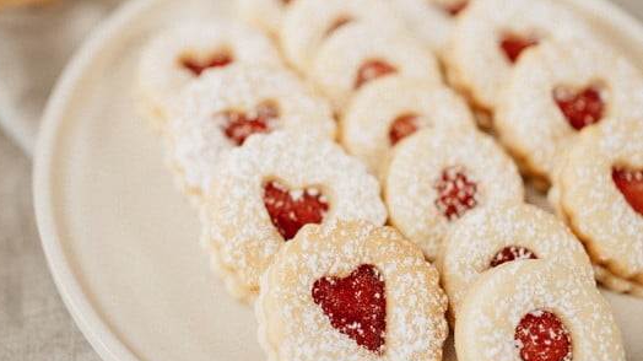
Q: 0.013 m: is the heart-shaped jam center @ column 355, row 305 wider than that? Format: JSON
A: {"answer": true}
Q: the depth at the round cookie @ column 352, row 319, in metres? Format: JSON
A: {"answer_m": 0.378}
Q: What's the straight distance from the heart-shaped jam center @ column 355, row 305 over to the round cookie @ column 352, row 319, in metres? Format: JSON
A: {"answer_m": 0.004}
